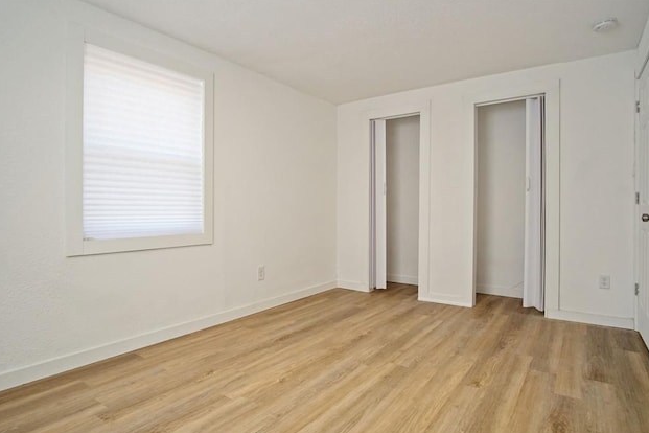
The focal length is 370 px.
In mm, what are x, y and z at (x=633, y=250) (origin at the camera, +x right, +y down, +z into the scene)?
(2577, 283, 3105)

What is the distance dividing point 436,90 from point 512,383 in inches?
119

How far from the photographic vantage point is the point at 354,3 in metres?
2.43

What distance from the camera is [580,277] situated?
333 cm

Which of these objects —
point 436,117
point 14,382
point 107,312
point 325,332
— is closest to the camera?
point 14,382

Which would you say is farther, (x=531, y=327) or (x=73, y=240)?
(x=531, y=327)

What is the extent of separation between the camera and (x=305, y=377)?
2.23 m

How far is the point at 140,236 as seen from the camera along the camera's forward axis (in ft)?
8.94

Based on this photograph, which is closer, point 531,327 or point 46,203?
point 46,203

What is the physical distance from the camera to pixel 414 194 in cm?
507

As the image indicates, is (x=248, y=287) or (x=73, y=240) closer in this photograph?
(x=73, y=240)

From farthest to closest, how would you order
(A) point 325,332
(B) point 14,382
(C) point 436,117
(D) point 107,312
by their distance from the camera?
(C) point 436,117 > (A) point 325,332 > (D) point 107,312 > (B) point 14,382

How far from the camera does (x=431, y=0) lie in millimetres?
2388

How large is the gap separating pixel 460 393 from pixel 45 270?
2.49 m

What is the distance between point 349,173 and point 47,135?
320 cm

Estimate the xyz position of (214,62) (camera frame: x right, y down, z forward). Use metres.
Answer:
(-0.95, -1.33, 3.24)

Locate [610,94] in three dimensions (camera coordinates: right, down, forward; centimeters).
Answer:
(245, -104, 320)

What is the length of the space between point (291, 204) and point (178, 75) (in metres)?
1.72

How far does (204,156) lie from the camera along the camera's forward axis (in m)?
3.15

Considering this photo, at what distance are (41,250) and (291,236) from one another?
7.63 feet

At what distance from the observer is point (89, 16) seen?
242 cm

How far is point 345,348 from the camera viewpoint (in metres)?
2.68

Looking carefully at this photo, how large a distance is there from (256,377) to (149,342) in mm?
1028
